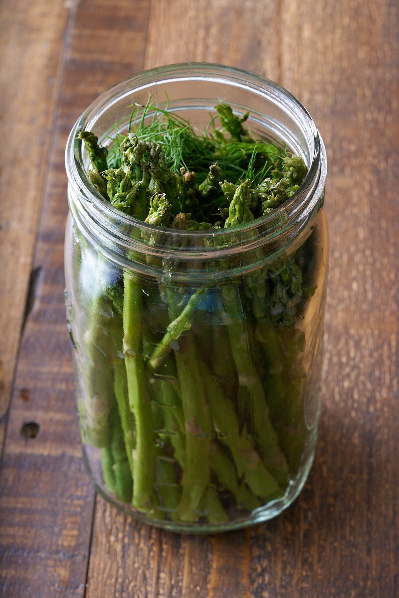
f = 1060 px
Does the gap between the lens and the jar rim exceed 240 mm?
Yep
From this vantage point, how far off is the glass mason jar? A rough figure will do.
Roughly 345 mm
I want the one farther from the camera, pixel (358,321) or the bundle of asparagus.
Pixel (358,321)
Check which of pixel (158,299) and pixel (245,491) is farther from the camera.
Pixel (245,491)
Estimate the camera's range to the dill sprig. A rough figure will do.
Roughly 374 mm
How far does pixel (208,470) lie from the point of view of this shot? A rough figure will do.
Roughly 393 mm
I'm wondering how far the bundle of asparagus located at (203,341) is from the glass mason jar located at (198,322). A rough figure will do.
Roughly 8 mm
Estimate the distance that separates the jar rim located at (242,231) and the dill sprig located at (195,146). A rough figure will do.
Roughly 61 mm
